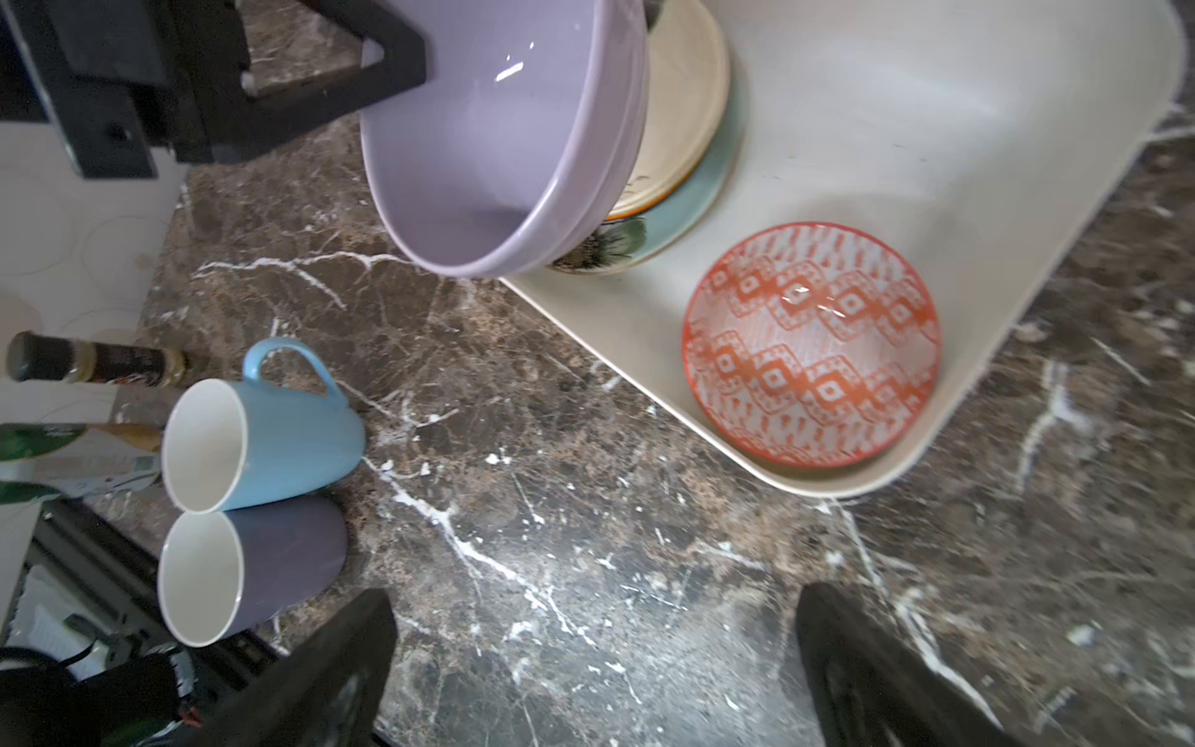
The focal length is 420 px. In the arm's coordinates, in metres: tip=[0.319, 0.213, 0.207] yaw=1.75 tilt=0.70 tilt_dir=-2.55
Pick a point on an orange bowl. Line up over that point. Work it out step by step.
Orange bowl: at (811, 342)
Spot straight below the gripper: (687, 499)
Error right in the picture ≈ 0.079 m
Error up in the picture ≈ 0.090 m
Picture right, in the arm's axes = (cos(yaw), sin(yaw)) = (cos(1.75), sin(1.75)) = (-0.178, 0.984)
Picture up, in the arm's axes = (-sin(yaw), cos(yaw)) = (-0.984, -0.178)
Move = error right × picture right + error up × picture up = 0.079 × (-0.178, 0.984) + 0.090 × (-0.984, -0.178) = (-0.103, 0.062) m
New position = tip + move = (0.319, 0.213) + (-0.103, 0.062) = (0.216, 0.275) m
Distance to move = √((-0.103)² + 0.062²) = 0.120 m
Lined up before the move (within 0.02 m)? 0.120 ≥ 0.02, so no
